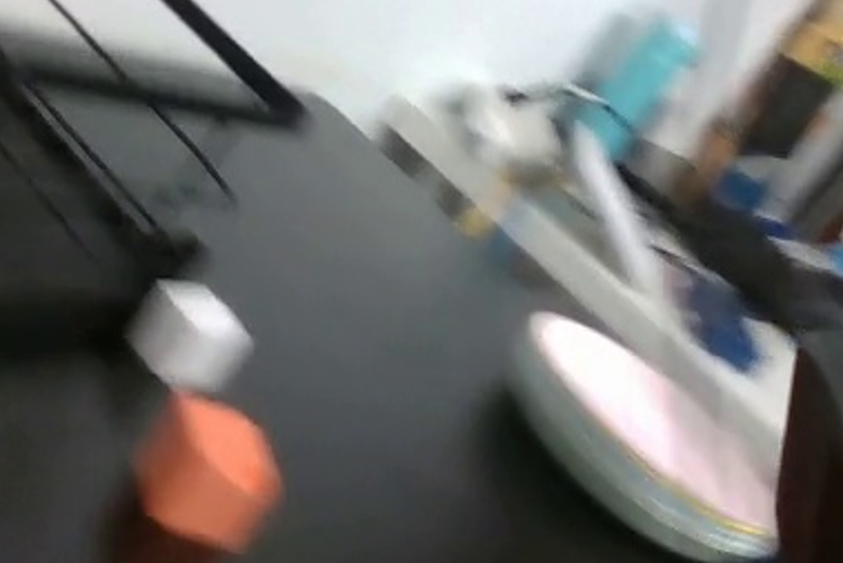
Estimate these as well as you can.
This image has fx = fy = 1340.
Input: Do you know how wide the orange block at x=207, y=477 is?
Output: 2.2 inches
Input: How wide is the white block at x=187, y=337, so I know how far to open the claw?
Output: 1.9 inches
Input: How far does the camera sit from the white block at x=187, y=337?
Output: 24.9 inches
